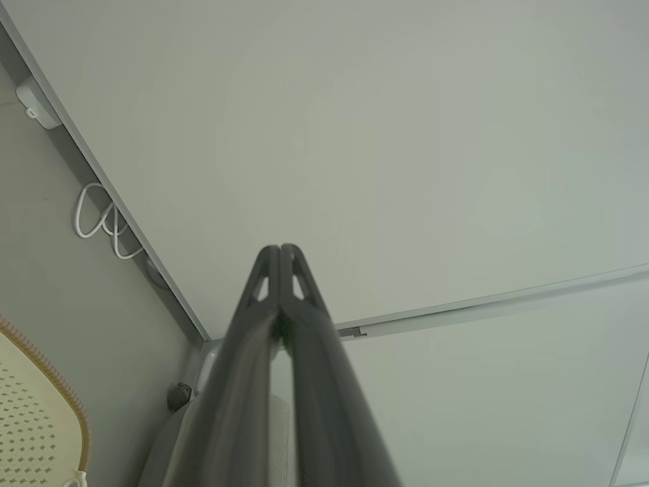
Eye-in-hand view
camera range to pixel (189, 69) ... 58.4 centimetres
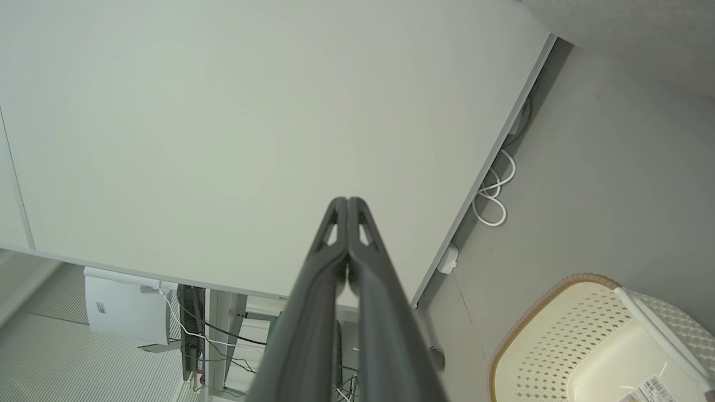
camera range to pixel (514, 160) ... 81.2 centimetres
